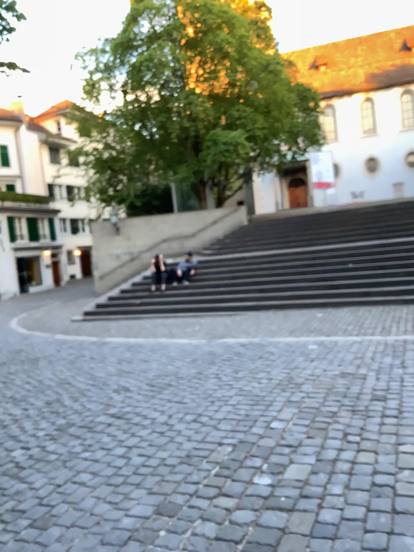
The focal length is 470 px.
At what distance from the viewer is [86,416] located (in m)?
4.40

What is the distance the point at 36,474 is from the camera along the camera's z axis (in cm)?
325

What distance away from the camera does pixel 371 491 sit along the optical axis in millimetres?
2570

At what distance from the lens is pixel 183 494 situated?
9.05 feet

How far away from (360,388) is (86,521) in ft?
9.17

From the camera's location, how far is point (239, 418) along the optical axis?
391cm

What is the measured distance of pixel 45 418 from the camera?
4477 mm

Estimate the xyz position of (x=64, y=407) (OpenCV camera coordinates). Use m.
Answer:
(-1.44, 1.40, 4.74)

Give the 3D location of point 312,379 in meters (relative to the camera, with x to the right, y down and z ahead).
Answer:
(1.10, 1.14, 4.82)

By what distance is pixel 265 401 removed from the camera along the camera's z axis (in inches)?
169

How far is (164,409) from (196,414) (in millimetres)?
373

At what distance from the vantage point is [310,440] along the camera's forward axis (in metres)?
3.33

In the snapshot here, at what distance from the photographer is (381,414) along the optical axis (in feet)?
12.1

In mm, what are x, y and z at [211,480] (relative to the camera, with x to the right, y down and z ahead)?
(33, 1309, 2887)
